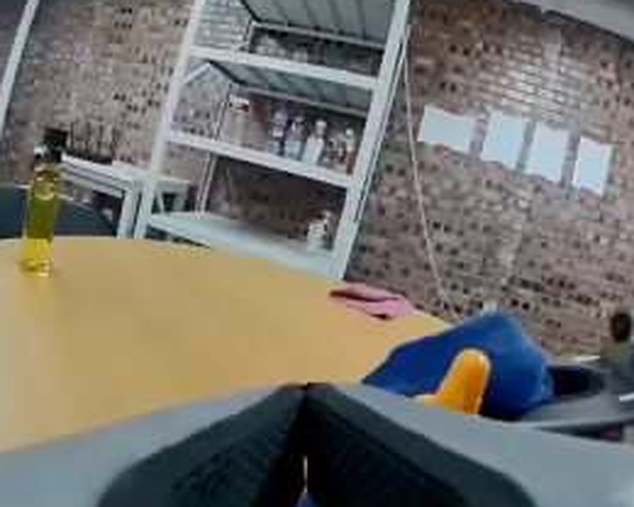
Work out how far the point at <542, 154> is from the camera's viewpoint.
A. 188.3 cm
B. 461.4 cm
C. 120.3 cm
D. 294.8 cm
A
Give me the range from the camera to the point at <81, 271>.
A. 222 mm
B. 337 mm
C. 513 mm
C
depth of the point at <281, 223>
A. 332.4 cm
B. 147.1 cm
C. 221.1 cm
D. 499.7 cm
C
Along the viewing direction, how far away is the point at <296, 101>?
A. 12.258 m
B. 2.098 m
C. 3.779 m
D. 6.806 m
B
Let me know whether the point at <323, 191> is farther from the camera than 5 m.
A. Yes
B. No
B
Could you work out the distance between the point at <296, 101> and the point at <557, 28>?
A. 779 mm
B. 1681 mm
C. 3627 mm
B
